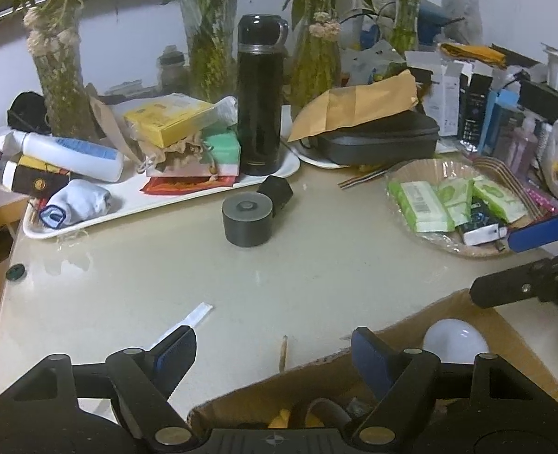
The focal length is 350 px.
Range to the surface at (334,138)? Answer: 0.494m
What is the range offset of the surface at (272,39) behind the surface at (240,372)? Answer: 0.130m
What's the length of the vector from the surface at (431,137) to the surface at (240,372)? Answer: 0.462m
